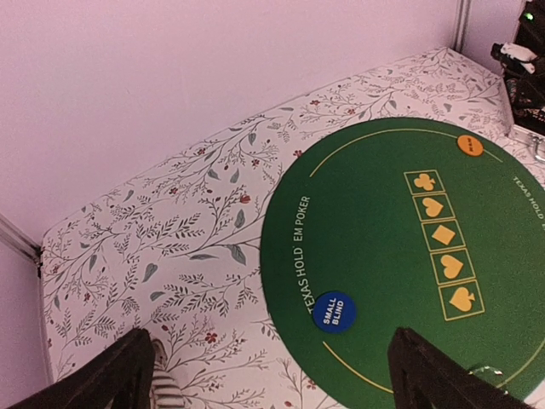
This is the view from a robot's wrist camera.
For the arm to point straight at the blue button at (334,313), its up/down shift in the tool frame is 15.5cm down.
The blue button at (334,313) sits 23.2cm from the gripper's fingertips.
